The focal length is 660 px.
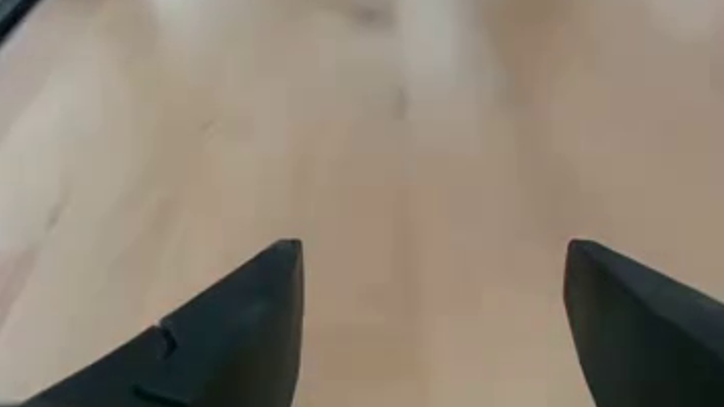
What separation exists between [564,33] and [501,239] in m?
0.154

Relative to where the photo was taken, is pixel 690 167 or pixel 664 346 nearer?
pixel 664 346

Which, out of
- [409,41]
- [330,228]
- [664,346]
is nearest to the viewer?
[664,346]

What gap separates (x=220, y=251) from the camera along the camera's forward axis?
0.242 metres

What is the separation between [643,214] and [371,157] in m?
0.108

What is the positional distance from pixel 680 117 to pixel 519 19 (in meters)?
0.110

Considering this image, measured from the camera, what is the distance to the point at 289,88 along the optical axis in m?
0.321

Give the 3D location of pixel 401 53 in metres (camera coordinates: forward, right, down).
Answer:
(0.335, 0.020, -0.077)

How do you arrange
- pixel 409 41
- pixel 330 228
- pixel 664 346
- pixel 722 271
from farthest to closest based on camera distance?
pixel 409 41 → pixel 330 228 → pixel 722 271 → pixel 664 346

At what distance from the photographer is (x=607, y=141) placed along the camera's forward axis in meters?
0.268

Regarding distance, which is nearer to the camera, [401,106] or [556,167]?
[556,167]

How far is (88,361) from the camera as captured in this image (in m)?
0.212

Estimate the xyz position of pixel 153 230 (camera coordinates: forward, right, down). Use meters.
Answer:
(0.254, -0.079, 0.010)

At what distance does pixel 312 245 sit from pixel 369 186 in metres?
0.037

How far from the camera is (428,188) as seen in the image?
0.257 meters

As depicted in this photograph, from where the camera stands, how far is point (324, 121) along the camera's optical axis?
29.8 cm

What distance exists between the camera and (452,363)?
20.0 cm

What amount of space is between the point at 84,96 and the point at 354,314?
0.199 meters

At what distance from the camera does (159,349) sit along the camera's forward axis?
0.070m

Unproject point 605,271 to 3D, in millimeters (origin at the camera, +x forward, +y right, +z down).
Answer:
(91, 34, 9)

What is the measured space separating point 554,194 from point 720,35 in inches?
6.00

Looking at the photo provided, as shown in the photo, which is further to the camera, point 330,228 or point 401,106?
point 401,106

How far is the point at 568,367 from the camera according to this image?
19.5cm
